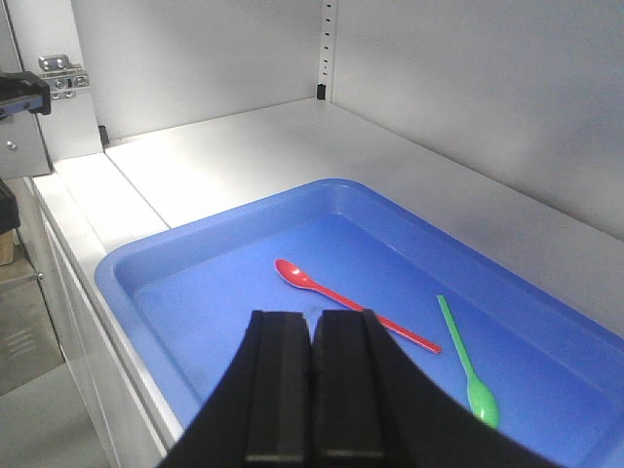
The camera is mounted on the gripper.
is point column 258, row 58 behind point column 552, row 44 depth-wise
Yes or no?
yes
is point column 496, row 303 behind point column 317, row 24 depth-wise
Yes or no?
no
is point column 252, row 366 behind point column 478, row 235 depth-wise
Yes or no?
no
